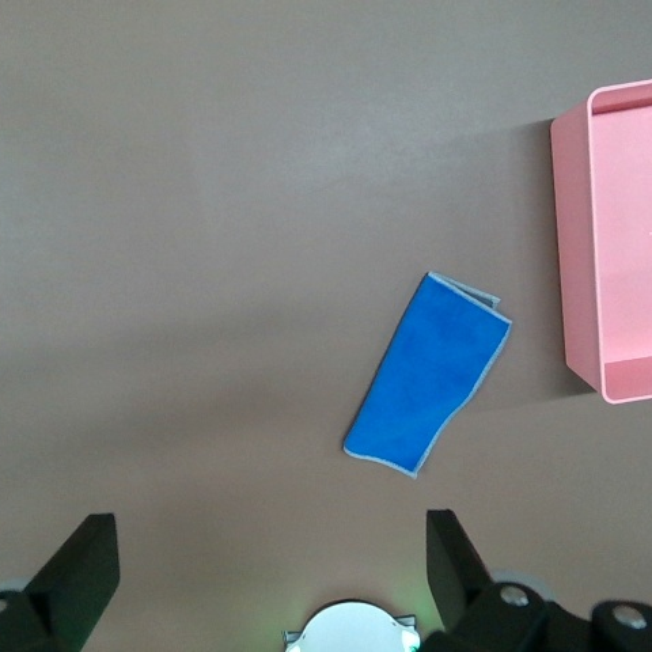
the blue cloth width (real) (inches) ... 4.7
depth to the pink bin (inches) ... 23.5
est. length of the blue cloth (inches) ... 9.6
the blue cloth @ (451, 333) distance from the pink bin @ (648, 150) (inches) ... 12.0
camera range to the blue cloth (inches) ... 25.1
